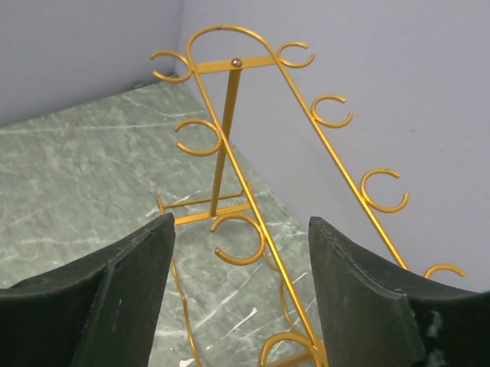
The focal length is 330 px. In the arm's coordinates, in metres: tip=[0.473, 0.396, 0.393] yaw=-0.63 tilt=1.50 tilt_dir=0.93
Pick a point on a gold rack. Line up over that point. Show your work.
Gold rack: pixel (233, 65)
Where the gripper would land: (191, 355)
Error right in the image ~ -0.003 m
Error up in the image ~ 0.174 m
Image right, in the arm's axes = (cos(yaw), sin(yaw)) = (cos(-0.63), sin(-0.63)) = (0.808, -0.589)
Image up, in the arm's axes = (-sin(yaw), cos(yaw)) = (0.589, 0.808)
Move = error right * image right + error up * image up = -0.003 * (0.808, -0.589) + 0.174 * (0.589, 0.808) = (0.100, 0.142) m
Goal = tip + move = (0.473, 0.396) + (0.100, 0.142) = (0.573, 0.538) m
Distance to move = sqrt(0.100**2 + 0.142**2) = 0.174 m
Lined up to begin with (within 0.02 m)? 0.174 >= 0.02, so no
